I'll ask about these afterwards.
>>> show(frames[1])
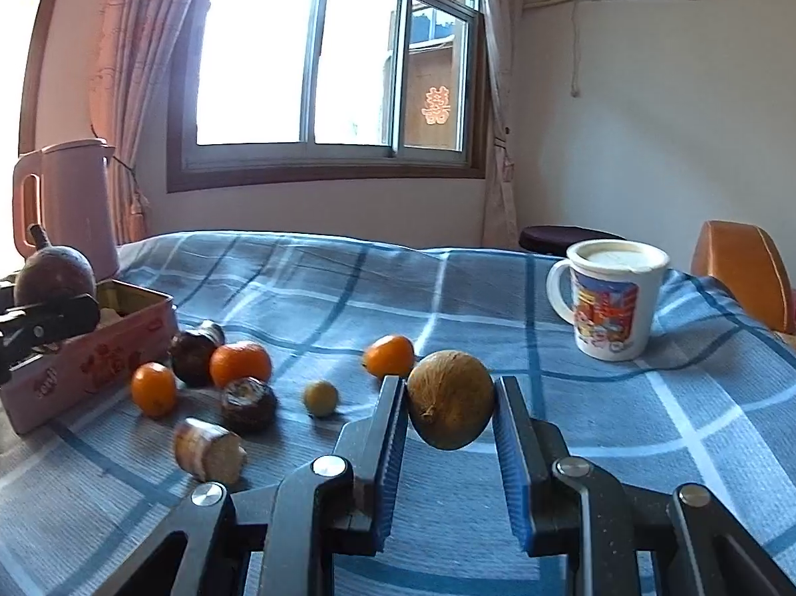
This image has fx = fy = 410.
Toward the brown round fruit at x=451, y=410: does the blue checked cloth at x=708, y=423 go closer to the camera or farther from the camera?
closer
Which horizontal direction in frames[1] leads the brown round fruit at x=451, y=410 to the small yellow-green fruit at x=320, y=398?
left
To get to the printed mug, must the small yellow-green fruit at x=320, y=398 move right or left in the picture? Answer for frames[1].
right
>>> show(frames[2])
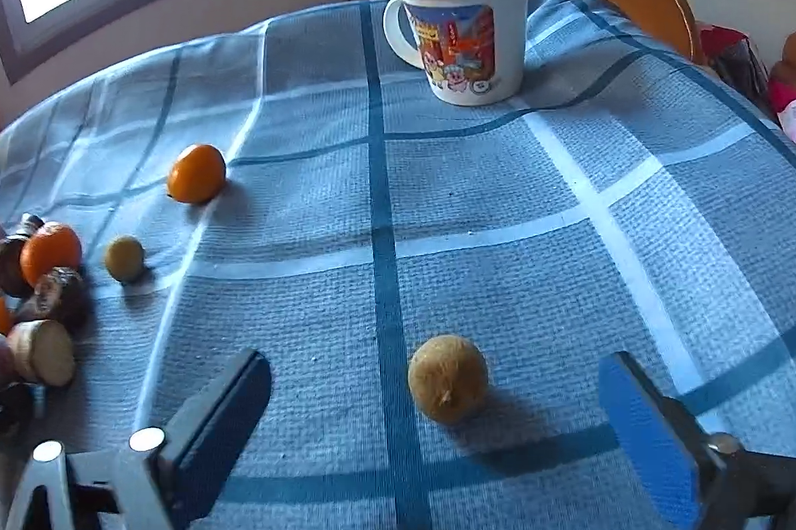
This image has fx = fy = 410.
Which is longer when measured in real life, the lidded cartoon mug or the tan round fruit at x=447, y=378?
lidded cartoon mug
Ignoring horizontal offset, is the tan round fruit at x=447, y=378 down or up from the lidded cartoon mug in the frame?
down
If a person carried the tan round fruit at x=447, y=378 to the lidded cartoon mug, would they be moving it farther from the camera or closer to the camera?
farther
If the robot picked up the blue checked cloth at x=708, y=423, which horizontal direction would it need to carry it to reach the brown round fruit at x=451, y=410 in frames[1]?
left
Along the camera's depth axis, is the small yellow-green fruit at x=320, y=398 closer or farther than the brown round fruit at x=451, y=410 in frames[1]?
farther
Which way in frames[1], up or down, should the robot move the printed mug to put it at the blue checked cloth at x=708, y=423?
down
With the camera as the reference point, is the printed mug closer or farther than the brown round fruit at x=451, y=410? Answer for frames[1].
farther
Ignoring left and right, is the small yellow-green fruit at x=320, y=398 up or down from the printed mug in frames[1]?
down
